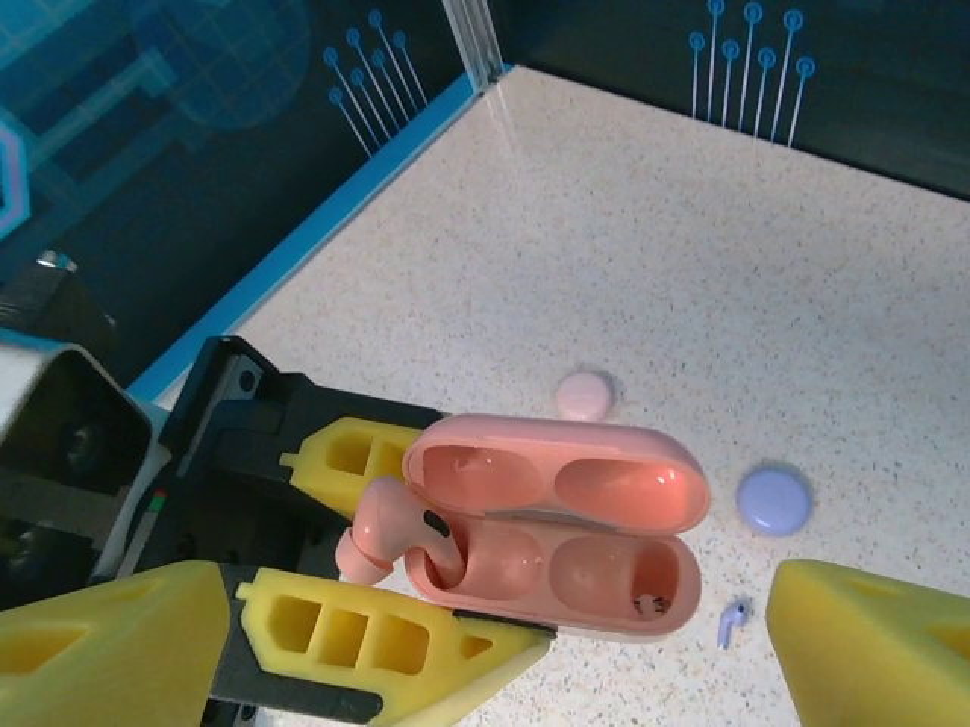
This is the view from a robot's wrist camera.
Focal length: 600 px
Q: If the centre marker had to be moved to sit on the closed purple case @ <775, 499>, should the marker go left or right?
A: right
Q: Should the gripper head right in the camera's view if it wants to get sideways closer to the loose purple earbud @ <734, 618>?
A: yes
Q: Knock the loose purple earbud @ <734, 618> into the matching earbud @ <387, 530>: which way does the matching earbud @ <387, 530> go on camera, left or right?
A: left
